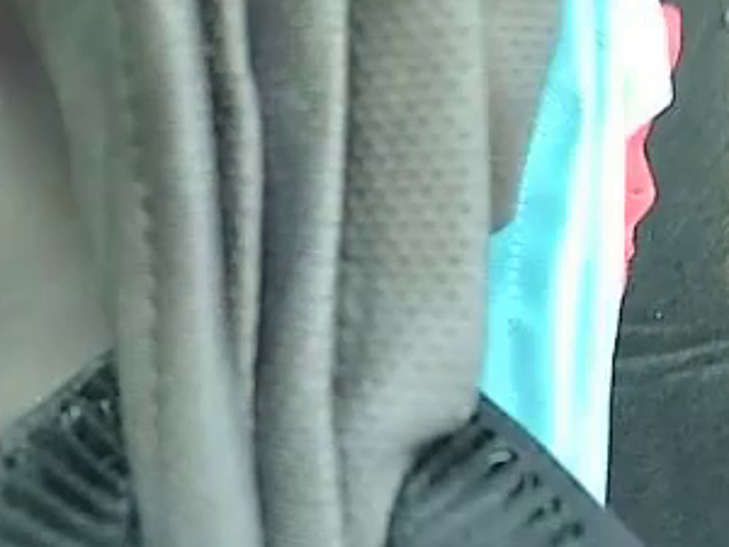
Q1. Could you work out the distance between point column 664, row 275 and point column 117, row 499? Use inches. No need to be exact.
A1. Somewhere around 10 inches.

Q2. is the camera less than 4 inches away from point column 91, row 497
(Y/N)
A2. N

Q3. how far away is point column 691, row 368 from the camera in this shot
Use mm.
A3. Maybe 340 millimeters.

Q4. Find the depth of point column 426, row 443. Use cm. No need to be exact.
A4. 13 centimeters, roughly.

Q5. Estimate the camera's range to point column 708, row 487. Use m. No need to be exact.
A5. Maybe 0.34 meters.

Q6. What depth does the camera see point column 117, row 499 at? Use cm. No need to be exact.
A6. About 12 centimeters.

